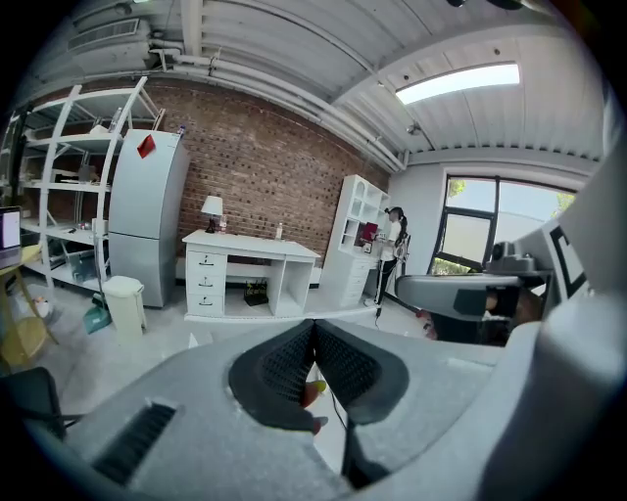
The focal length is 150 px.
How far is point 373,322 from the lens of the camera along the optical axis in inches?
69.44

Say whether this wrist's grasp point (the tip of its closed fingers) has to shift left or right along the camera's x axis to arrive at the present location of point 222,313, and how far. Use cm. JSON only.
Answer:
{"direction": "left", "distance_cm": 84.7}

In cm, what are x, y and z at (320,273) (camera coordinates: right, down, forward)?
(12.8, 43.4, 246.4)

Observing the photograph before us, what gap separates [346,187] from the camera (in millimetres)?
2166

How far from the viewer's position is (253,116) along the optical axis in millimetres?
1414

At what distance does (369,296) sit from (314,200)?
1.92 meters

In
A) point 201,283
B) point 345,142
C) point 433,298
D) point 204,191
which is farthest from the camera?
point 345,142

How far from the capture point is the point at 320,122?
5.742 feet

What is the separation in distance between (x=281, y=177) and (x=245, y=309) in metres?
1.67

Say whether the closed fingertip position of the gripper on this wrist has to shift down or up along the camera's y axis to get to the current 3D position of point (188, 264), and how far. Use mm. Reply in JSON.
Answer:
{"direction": "down", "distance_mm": 79}

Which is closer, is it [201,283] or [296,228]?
[201,283]

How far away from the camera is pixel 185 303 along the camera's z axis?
3.832 feet

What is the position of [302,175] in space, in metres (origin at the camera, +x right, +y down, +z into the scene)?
(-0.153, -1.007, 1.932)

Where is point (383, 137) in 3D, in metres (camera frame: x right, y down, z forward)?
(1.280, -2.017, 2.176)

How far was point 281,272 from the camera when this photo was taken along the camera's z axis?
139.6 cm

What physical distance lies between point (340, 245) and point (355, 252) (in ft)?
0.88

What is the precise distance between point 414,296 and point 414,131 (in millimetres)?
2276

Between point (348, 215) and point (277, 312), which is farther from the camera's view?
point (348, 215)

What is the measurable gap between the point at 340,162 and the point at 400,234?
145.8cm

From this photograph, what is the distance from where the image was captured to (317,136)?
6.208 feet

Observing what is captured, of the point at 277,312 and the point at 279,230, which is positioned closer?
the point at 277,312

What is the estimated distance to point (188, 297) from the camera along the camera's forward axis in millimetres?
992

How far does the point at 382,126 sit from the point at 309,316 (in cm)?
307.9

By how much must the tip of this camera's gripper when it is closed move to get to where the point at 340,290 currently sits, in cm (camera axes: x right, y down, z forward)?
(38.1, 55.5, 194.4)

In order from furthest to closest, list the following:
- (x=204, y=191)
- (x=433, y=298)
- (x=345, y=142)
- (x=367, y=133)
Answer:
(x=345, y=142) → (x=367, y=133) → (x=204, y=191) → (x=433, y=298)

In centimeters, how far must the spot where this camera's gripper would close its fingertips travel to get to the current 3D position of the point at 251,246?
127.5

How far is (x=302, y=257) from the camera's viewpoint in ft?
4.70
